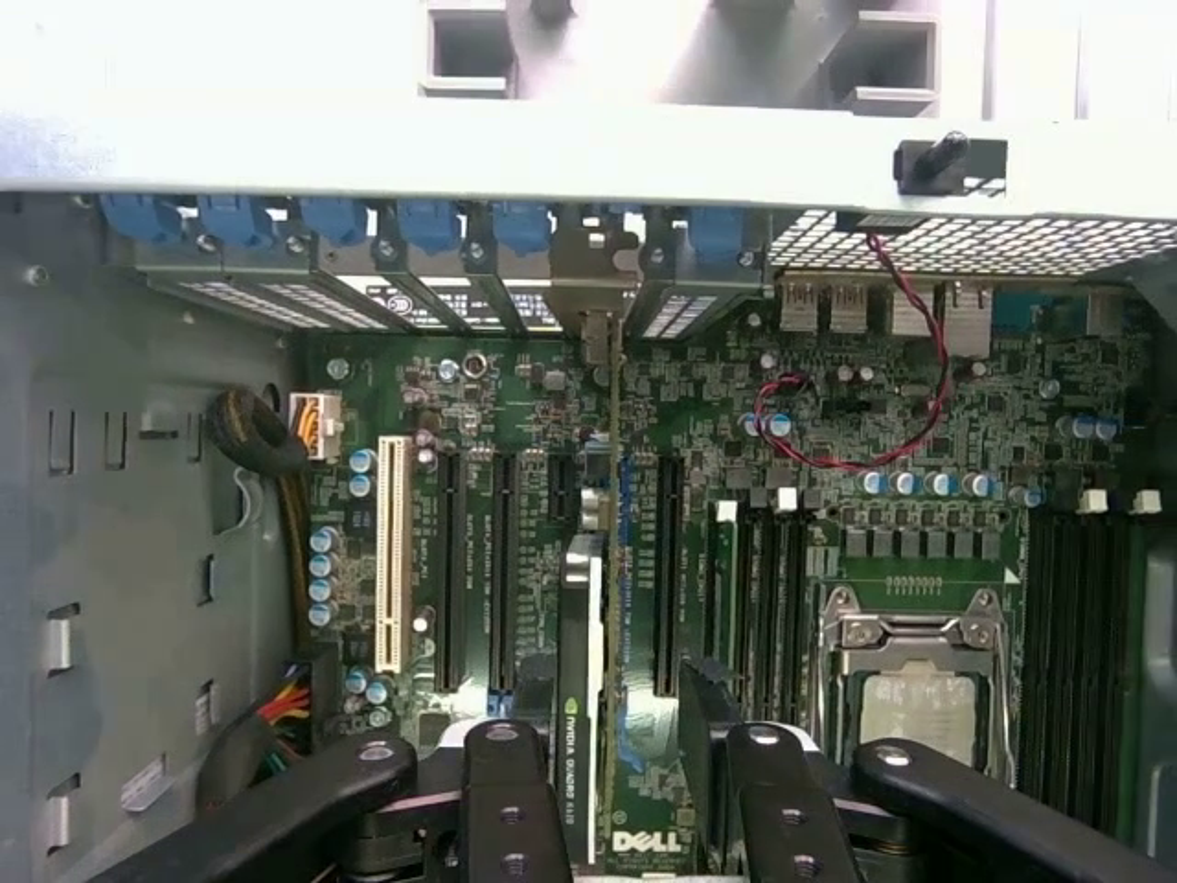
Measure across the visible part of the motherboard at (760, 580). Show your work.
True span ~ 31.0 cm
Endpoints: (311, 591), (1127, 572)
Span in pixels = sqrt((1127 - 311)**2 + (591 - 572)**2) = 816 px
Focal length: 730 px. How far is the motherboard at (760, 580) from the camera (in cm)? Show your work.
Depth = focal length * true span / span in pixels = 730 * 31.0 / 816 = 27.7 cm
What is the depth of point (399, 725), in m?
0.275
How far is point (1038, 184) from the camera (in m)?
0.124
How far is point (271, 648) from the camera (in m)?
0.260
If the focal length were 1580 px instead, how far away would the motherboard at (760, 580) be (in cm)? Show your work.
Depth = focal length * true span / span in pixels = 1580 * 31.0 / 816 = 60.0 cm
